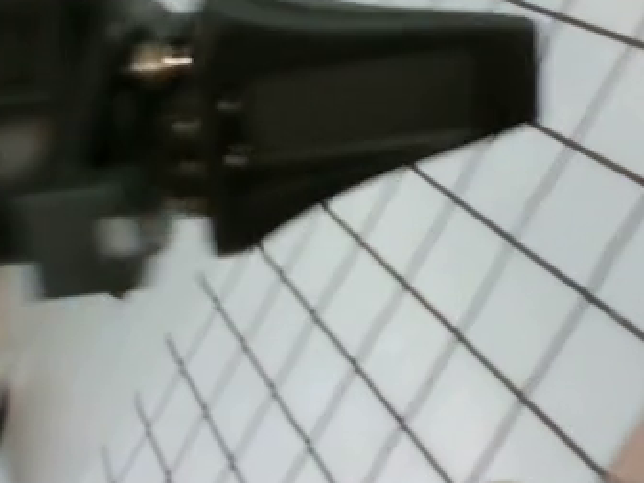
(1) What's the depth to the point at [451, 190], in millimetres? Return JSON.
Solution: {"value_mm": 482}
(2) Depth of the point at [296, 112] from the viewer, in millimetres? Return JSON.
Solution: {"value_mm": 236}
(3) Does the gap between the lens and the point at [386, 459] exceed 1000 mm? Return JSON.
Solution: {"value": false}
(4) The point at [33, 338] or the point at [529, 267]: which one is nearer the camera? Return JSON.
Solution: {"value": "point at [529, 267]"}
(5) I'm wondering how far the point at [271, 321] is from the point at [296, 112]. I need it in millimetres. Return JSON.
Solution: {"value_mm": 321}
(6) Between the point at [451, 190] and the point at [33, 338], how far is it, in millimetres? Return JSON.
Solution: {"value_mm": 422}
